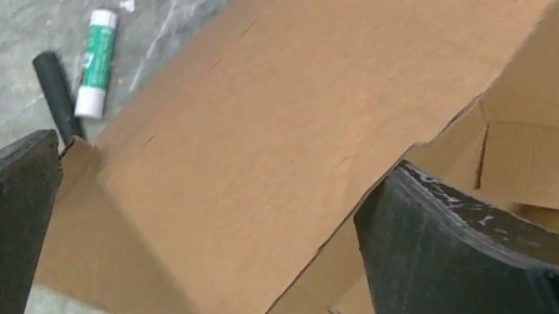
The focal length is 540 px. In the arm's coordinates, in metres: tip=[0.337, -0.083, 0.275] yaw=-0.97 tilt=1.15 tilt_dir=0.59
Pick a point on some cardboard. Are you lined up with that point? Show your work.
Cardboard: at (499, 5)
Where the gripper would land if lowered straight down: (201, 196)
Gap right in the picture ~ 0.067 m
Gap up in the picture ~ 0.028 m
Picture right, in the arm's axes = (cos(yaw), sin(yaw)) = (cos(-0.97), sin(-0.97)) = (0.565, -0.825)
Picture up, in the arm's axes = (-sin(yaw), cos(yaw)) = (0.825, 0.565)
Move = gap right * picture right + gap up * picture up = 0.067 * (0.565, -0.825) + 0.028 * (0.825, 0.565) = (0.061, -0.039) m
Goal = tip + move = (0.337, -0.083) + (0.061, -0.039) = (0.398, -0.122) m
Length of the move = sqrt(0.061**2 + (-0.039)**2) = 0.072 m
Lined up (within 0.02 m)? 0.072 >= 0.02, so no
